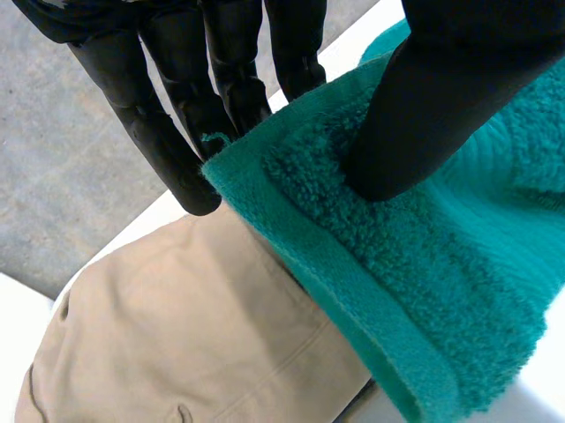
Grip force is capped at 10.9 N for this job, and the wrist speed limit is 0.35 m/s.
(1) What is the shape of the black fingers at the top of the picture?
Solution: They are long and slender with rounded tips, much like human fingers.
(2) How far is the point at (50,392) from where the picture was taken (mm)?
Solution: 202
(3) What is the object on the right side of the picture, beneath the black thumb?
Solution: It is a teal terry-cloth towel.
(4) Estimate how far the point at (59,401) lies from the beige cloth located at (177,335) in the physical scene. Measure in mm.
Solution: 75
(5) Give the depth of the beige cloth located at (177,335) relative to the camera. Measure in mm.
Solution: 200
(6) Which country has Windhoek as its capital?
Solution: Namibia
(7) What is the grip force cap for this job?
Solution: The grip force is capped at 10.9 N.
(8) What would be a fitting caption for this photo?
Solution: A black robotic hand holds a teal towel above a piece of tan fabric.
